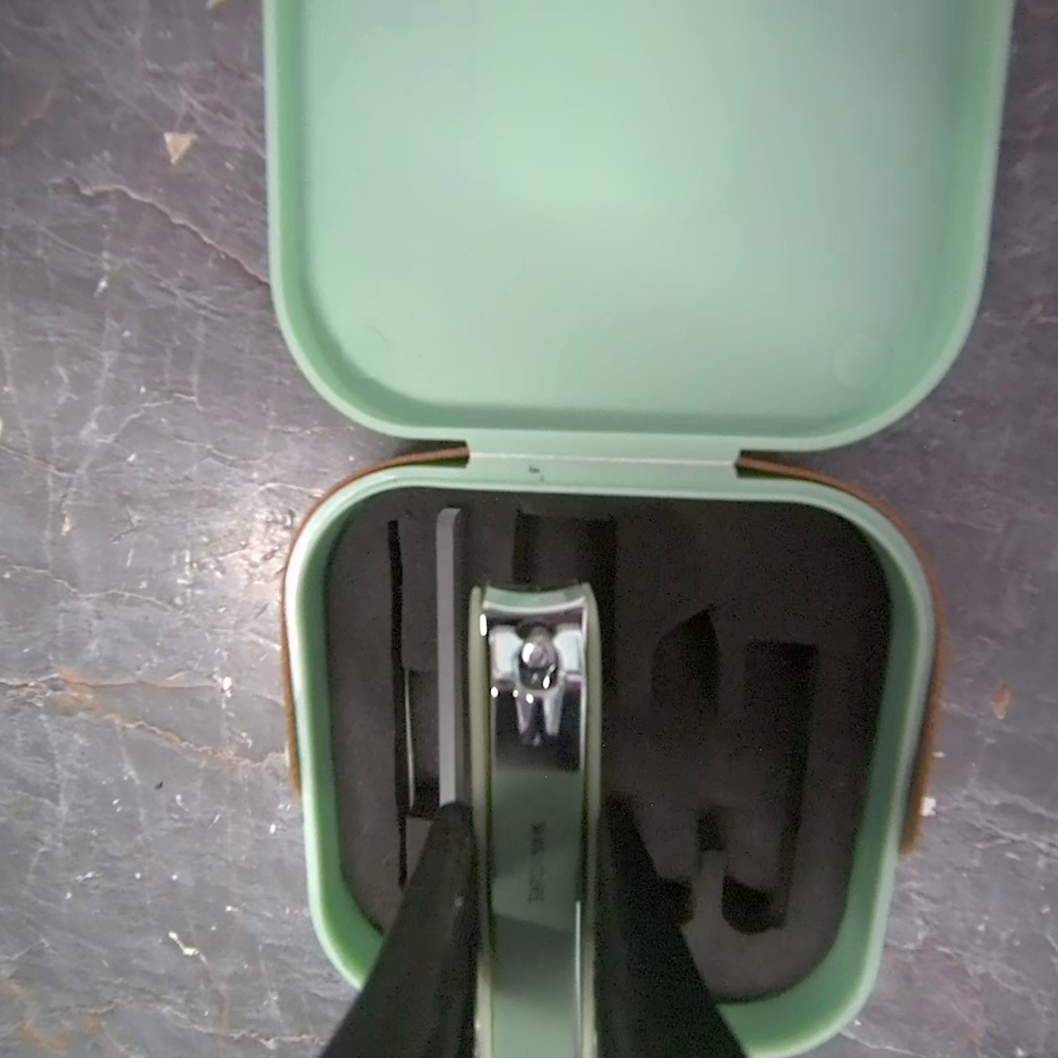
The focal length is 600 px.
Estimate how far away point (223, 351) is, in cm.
11.6
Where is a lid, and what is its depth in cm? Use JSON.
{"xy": [626, 216], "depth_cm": 10.1}
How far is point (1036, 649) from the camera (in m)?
0.11
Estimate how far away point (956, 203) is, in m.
0.10
